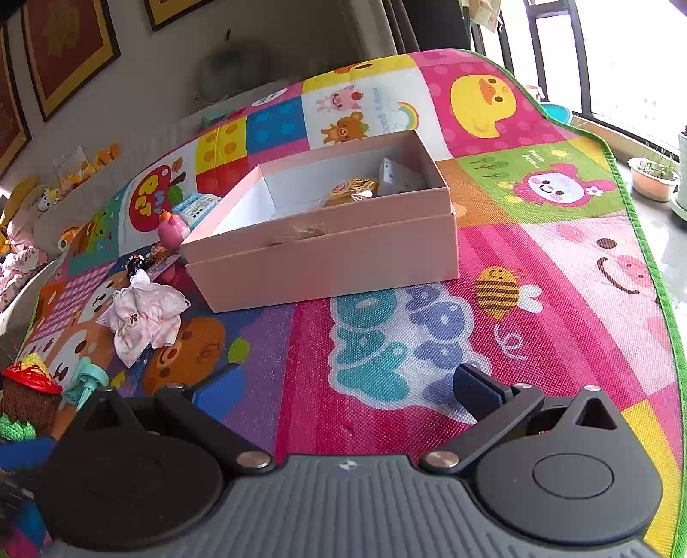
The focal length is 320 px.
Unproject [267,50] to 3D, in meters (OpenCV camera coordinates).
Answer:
(-0.320, -0.951, 0.982)

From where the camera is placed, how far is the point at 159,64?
3.222 feet

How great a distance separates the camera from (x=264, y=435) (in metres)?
0.16

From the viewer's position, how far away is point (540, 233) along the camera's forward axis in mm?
242

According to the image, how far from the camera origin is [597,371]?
0.13 m

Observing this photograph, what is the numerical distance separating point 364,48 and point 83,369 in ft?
2.96

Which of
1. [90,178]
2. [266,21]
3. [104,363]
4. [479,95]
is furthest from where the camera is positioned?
[90,178]

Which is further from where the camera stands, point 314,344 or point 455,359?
point 314,344

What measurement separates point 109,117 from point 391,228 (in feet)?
5.68

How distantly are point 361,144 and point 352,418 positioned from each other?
0.30 m

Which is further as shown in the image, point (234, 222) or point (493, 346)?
point (234, 222)

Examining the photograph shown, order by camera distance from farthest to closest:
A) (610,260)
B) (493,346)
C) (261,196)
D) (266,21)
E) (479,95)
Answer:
(266,21)
(479,95)
(261,196)
(610,260)
(493,346)

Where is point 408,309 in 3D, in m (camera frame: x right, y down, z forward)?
(0.039, 0.012, 0.205)

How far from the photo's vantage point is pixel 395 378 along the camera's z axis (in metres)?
0.17

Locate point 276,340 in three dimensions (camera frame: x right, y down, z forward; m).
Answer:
(-0.049, 0.035, 0.214)

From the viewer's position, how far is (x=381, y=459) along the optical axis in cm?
5.7

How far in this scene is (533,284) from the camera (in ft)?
0.63

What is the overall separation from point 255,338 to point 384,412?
113 mm

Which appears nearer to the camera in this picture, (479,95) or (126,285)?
(126,285)

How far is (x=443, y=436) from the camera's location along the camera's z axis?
131 mm

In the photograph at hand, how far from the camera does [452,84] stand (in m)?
0.41

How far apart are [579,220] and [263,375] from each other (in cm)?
31.1

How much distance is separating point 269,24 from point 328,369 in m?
1.38
